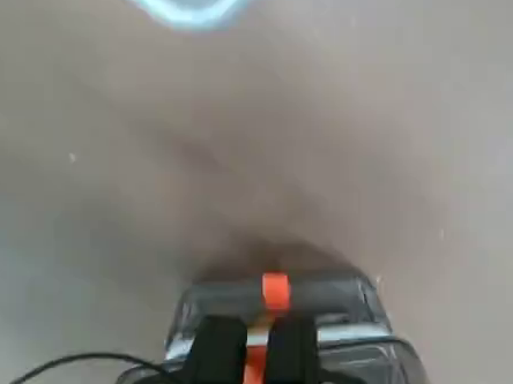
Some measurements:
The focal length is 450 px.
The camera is 9.5 inches above the table.
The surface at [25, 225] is 0.0 inches above the table.
